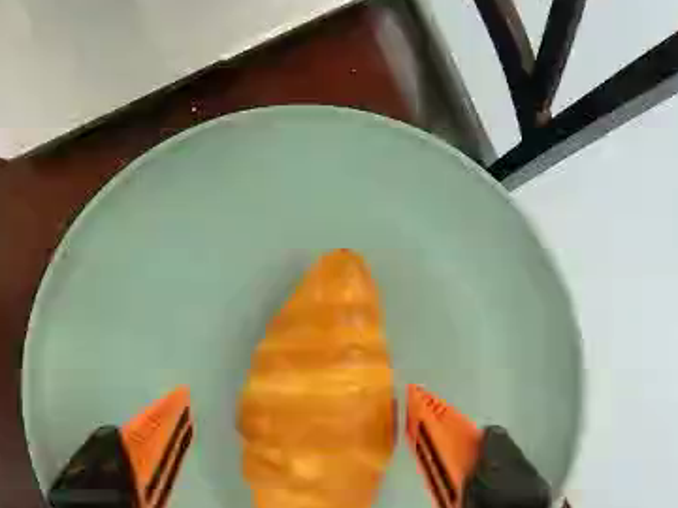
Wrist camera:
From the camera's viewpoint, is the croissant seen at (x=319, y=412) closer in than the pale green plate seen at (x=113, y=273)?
yes
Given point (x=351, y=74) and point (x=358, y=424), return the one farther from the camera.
point (x=351, y=74)
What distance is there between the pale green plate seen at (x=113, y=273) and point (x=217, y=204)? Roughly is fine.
roughly 6 cm
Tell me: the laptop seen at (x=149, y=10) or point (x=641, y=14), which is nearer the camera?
the laptop seen at (x=149, y=10)
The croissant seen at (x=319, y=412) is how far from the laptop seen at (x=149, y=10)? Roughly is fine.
roughly 20 cm
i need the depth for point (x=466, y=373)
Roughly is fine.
roughly 21 cm
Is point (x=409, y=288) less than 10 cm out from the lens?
no
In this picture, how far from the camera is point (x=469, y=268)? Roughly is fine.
roughly 21 cm
